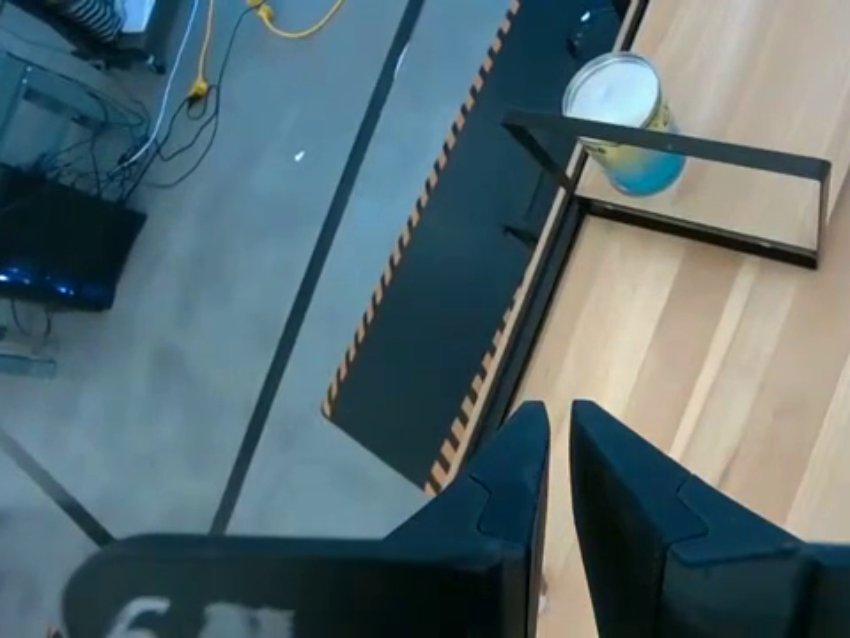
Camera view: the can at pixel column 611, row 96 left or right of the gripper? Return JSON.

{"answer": "right"}

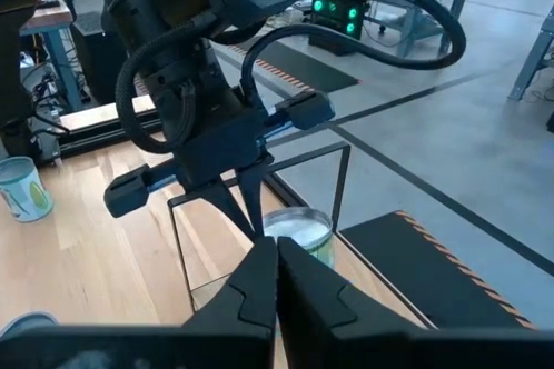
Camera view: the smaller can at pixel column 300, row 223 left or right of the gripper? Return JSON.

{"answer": "right"}

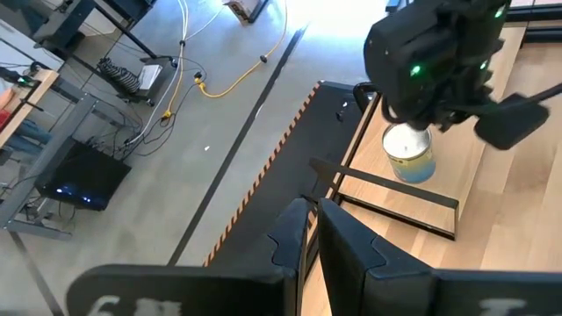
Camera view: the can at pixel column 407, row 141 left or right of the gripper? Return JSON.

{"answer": "right"}

